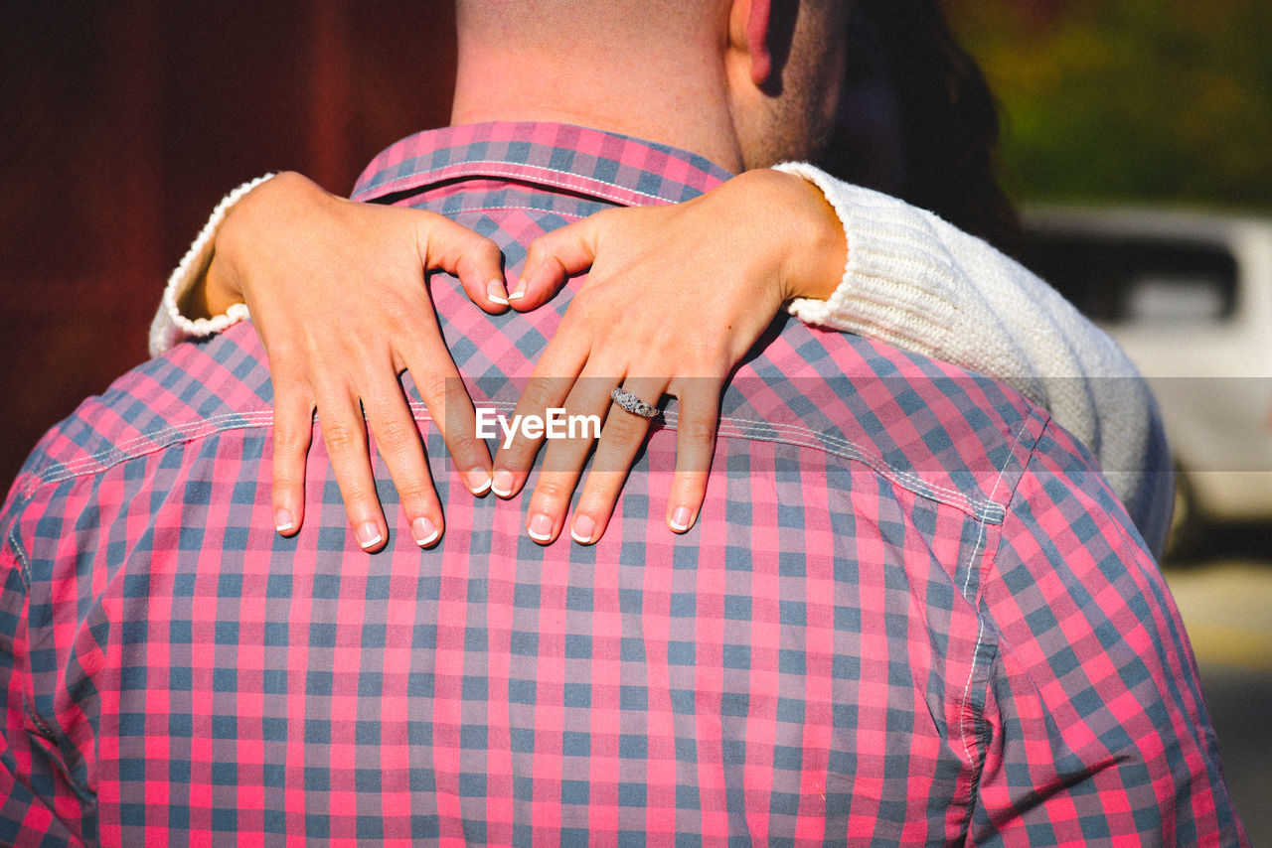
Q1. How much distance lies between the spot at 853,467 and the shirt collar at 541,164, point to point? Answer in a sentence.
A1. Measured in 3D, the distance from the spot at 853,467 to the shirt collar at 541,164 is 20.6cm.

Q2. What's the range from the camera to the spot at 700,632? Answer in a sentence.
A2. The distance from the camera to the spot at 700,632 is 55.0cm.

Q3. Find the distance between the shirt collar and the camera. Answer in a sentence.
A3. The shirt collar sits 62.5cm from the camera.

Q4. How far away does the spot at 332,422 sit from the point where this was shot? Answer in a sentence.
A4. The z-distance from the camera to the spot at 332,422 is 57.4cm.

